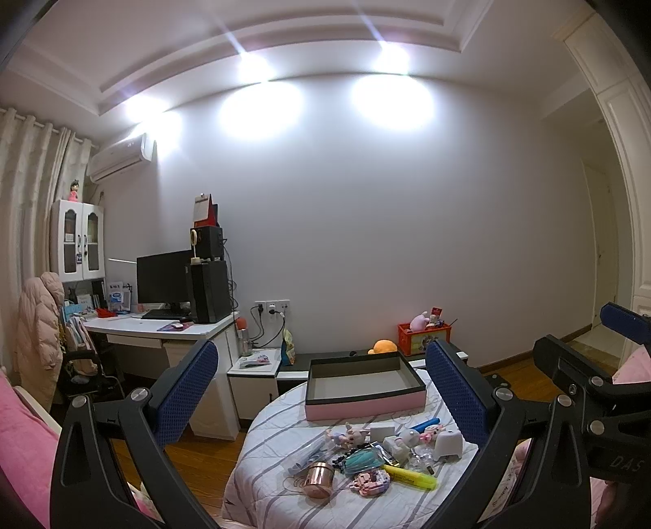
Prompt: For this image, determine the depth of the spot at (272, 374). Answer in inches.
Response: 51.7

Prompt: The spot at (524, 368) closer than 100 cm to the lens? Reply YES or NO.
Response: NO

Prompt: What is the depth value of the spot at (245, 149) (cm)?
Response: 165.2

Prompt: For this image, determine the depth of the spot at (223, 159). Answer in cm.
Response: 166.1

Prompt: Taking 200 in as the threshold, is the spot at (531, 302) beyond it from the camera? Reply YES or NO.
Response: NO

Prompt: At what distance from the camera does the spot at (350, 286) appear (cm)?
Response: 166.3

